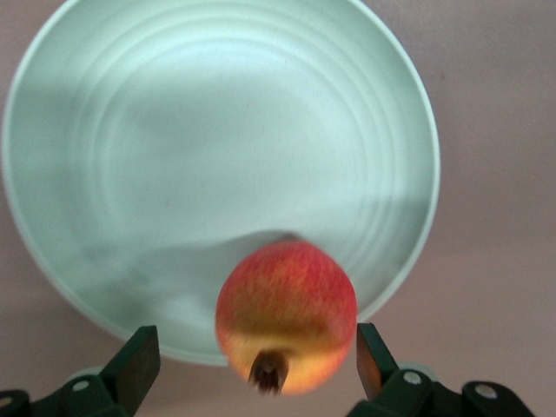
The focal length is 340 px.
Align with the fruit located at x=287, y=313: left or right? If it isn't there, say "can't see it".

Right

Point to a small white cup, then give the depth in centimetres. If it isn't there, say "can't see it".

can't see it

